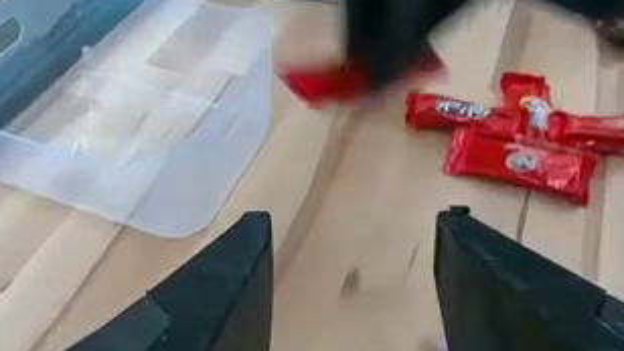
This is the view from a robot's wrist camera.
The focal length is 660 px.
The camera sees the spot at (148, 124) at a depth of 467 millimeters.
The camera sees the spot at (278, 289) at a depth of 371 millimeters.
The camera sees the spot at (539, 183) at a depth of 410 millimeters.
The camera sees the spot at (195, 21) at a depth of 500 millimeters.
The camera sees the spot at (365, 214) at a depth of 407 millimeters.
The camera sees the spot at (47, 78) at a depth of 485 millimeters.
